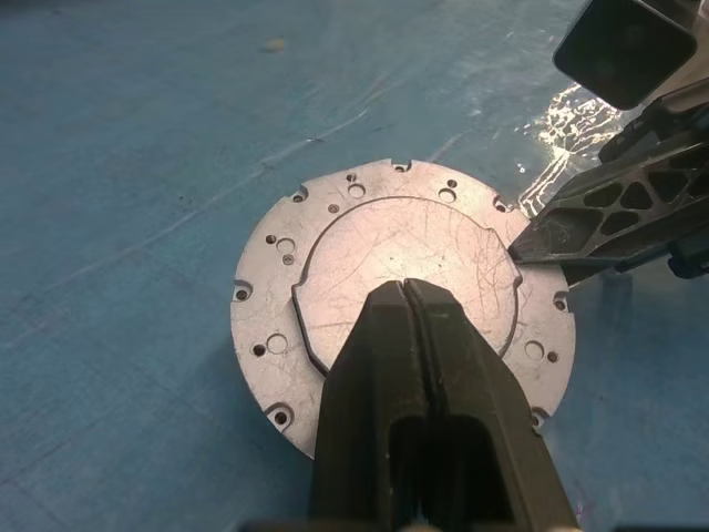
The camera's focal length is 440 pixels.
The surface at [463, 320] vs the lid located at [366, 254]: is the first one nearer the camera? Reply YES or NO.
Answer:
YES
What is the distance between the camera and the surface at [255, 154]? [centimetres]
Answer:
It's 22.5 centimetres away.
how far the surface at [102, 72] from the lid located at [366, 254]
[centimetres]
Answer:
~24.1 centimetres
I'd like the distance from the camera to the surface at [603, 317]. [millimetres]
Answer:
It's roughly 173 millimetres from the lens.
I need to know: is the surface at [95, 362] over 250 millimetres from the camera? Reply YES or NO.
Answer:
NO
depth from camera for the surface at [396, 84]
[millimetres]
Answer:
Roughly 290 millimetres from the viewpoint.
